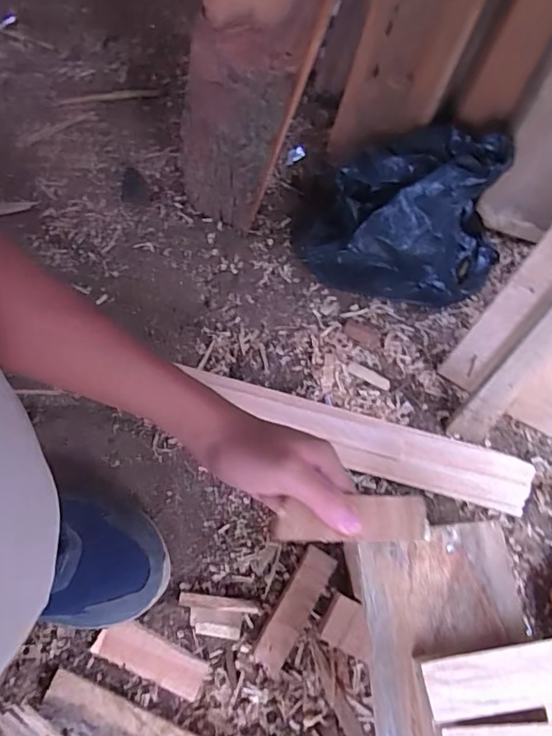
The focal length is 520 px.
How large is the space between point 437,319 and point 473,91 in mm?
245

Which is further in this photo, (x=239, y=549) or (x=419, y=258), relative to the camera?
(x=419, y=258)

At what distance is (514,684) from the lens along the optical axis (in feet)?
1.08

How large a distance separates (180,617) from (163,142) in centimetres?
59.2

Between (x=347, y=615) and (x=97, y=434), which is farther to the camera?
(x=97, y=434)

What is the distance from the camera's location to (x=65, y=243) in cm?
63.1

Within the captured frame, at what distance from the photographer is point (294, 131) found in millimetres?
703

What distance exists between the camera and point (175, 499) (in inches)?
20.50

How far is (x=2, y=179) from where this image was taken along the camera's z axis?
26.57 inches

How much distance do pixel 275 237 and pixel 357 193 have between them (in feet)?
0.38

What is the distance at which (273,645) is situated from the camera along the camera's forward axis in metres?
0.46

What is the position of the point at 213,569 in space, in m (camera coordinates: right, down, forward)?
(-0.059, 0.192, 0.495)

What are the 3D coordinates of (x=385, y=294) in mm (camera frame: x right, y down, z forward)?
(125, -84, 590)

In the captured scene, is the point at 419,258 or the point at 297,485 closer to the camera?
the point at 297,485

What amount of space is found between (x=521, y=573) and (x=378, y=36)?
57.0 centimetres

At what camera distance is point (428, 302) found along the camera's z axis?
57.3 centimetres

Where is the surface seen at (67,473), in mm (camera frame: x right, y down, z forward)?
(-212, 108, 528)

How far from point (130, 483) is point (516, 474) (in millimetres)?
392

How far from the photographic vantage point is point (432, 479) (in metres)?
0.52

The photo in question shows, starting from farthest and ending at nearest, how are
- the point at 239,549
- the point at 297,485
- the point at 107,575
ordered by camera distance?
the point at 239,549 → the point at 107,575 → the point at 297,485

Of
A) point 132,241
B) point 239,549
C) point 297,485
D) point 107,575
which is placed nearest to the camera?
point 297,485

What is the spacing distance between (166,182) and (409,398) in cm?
41.5

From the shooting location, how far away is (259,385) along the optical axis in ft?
1.81
